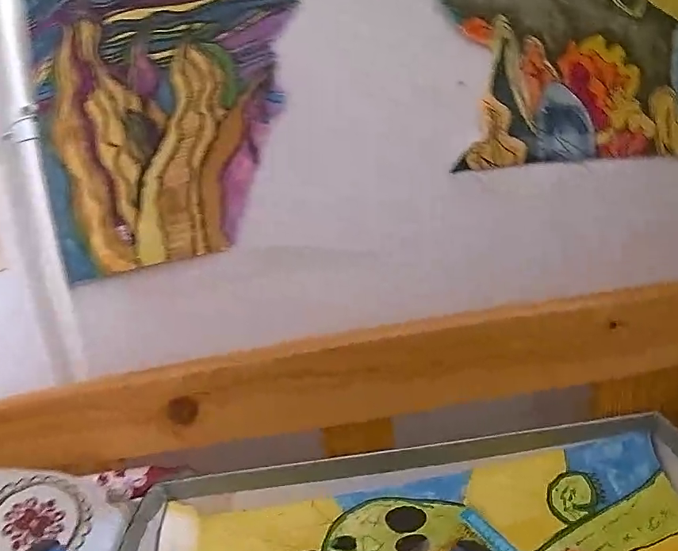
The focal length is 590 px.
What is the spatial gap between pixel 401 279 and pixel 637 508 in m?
0.222

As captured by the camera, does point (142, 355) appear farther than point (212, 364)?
Yes

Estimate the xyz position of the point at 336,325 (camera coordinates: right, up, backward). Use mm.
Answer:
(-2, -36, -419)

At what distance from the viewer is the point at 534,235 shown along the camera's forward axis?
41.4 cm

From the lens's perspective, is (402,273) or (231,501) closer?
(231,501)

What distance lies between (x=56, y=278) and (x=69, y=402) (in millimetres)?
105

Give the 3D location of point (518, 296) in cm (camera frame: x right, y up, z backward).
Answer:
(13.1, -1.1, -41.9)

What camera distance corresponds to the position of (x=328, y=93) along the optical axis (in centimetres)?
40.0

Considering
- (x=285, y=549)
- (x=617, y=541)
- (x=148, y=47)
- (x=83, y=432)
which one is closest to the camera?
(x=617, y=541)

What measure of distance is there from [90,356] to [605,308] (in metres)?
0.367

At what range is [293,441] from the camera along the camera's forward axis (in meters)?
0.360

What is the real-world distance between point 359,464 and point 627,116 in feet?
1.077

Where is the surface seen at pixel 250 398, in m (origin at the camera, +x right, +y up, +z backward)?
(-0.054, -0.076, -0.355)

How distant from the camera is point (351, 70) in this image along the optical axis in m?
0.398

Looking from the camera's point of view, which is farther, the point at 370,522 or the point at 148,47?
the point at 148,47

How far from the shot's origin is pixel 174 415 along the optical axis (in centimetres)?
35.5

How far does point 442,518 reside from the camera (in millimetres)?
329

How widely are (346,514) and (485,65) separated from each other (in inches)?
12.71

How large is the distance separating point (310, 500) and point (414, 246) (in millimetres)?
187

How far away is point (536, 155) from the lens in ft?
1.337

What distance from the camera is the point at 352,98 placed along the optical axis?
40.1 centimetres

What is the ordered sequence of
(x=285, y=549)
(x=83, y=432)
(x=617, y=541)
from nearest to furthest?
1. (x=617, y=541)
2. (x=285, y=549)
3. (x=83, y=432)

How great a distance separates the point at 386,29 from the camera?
395 millimetres
